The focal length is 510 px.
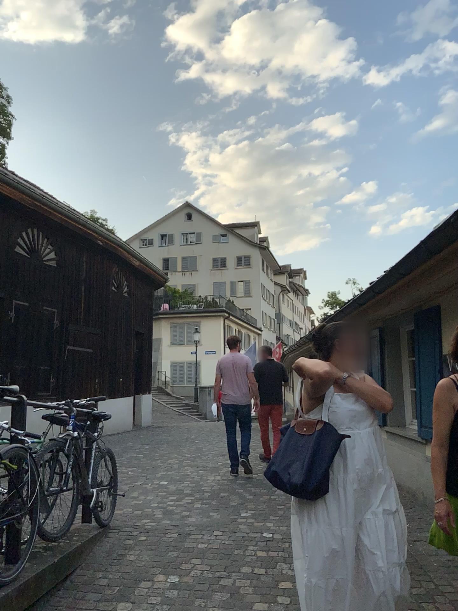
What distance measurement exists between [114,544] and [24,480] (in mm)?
1402

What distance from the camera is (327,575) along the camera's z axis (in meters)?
2.23

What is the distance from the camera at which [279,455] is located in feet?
7.90

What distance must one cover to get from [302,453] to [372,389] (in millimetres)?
455

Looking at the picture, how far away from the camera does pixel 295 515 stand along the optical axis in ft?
7.62

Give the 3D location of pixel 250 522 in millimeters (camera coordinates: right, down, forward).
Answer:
(182, 1943, 4527)

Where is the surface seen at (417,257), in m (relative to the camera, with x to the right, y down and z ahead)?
(1.55, -0.38, 4.22)

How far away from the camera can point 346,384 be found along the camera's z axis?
7.87 ft

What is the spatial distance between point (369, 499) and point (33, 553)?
7.01ft

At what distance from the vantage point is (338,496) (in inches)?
89.5

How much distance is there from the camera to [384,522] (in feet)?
7.55

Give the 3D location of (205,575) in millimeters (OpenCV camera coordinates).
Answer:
(-171, 1872, 3518)

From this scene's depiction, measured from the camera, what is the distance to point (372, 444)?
2387mm

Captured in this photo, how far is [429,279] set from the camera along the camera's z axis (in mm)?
4570

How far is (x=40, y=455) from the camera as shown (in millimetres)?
3348
